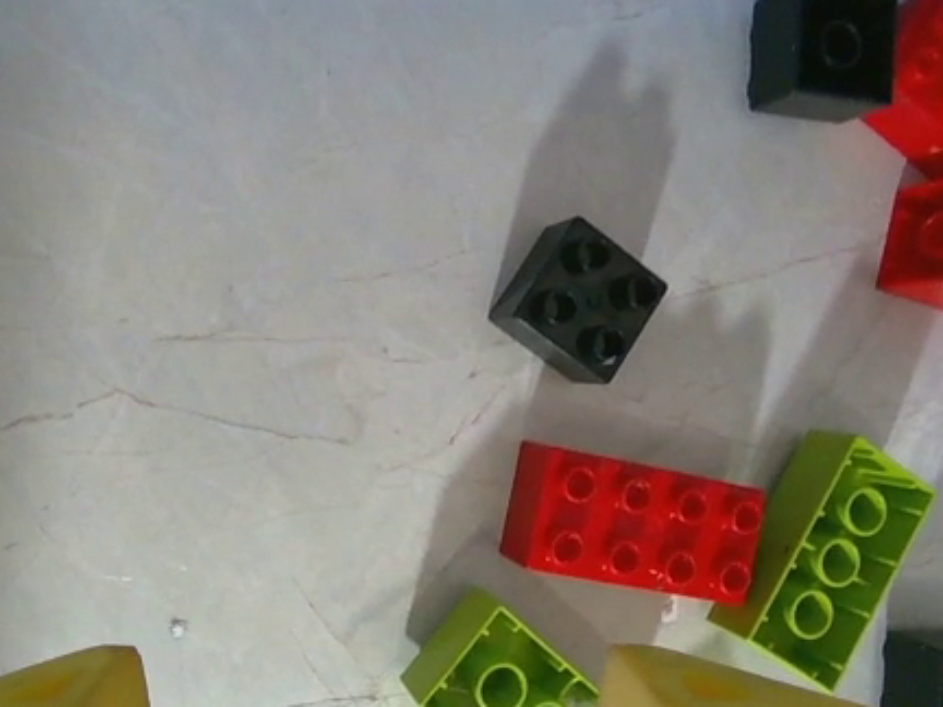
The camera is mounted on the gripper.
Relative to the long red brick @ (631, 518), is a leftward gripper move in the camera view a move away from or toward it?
away from
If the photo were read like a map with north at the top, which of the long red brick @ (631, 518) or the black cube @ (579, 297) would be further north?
the black cube
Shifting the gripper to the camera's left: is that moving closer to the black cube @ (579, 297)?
no
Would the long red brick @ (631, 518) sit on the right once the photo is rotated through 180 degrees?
no
